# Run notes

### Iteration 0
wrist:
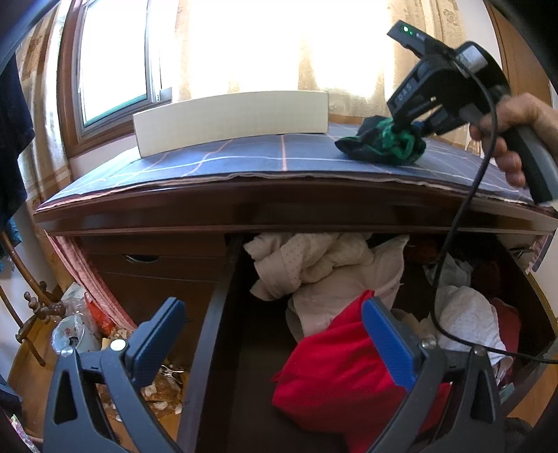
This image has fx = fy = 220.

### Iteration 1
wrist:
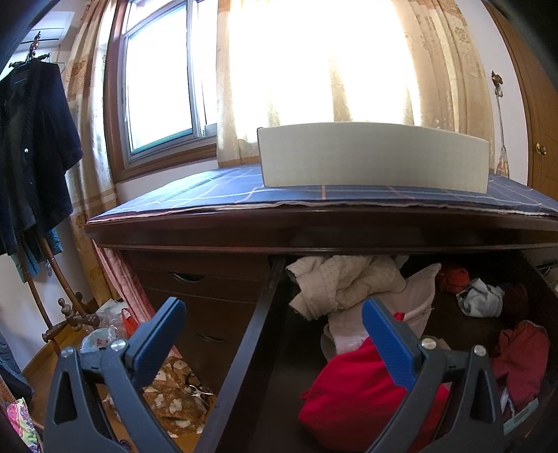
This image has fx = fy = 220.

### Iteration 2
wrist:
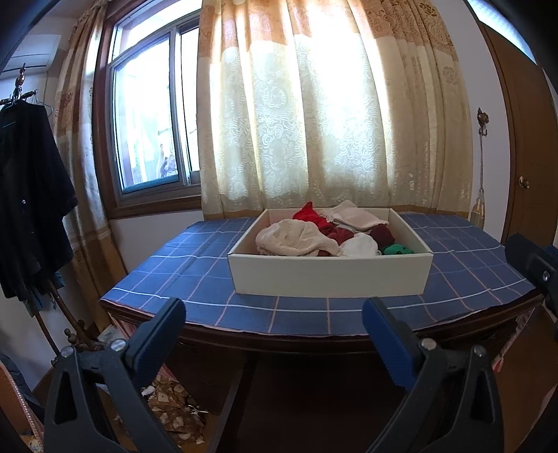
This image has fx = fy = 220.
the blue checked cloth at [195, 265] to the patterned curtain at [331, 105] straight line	668 millimeters
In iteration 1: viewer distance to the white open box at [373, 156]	242 millimeters
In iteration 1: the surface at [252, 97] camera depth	644 millimeters
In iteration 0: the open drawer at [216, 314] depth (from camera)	147 millimeters
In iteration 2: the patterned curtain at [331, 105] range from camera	609 millimeters
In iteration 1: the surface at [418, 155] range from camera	222 millimeters
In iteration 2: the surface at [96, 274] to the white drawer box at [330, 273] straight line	1437 millimeters
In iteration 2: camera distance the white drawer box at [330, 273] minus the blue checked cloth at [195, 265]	-185 millimeters
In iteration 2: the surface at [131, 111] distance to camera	873 millimeters
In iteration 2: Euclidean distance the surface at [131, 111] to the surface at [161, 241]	814 millimeters
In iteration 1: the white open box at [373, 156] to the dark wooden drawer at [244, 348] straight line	260 millimeters
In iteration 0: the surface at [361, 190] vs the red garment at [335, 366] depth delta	48 millimeters
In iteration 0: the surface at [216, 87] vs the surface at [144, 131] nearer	the surface at [144, 131]
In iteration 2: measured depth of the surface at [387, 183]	693 millimeters
